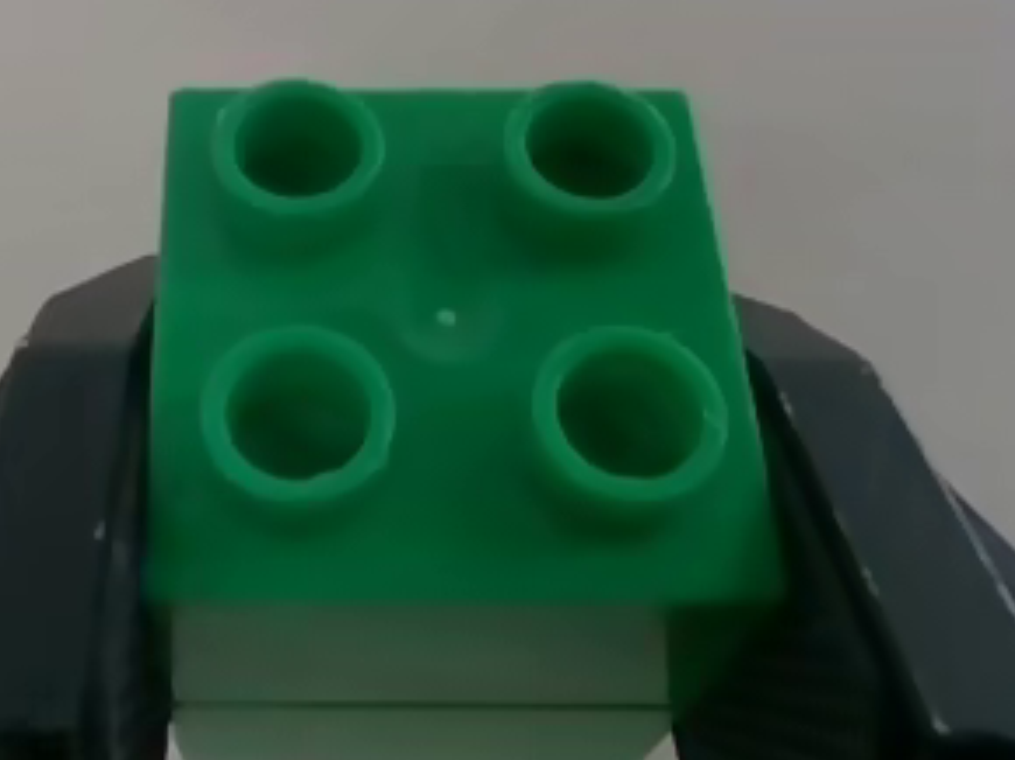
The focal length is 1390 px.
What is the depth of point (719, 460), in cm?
7.0
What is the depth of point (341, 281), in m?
0.077
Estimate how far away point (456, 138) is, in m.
0.081
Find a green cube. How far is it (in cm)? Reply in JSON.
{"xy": [467, 527], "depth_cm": 6.9}
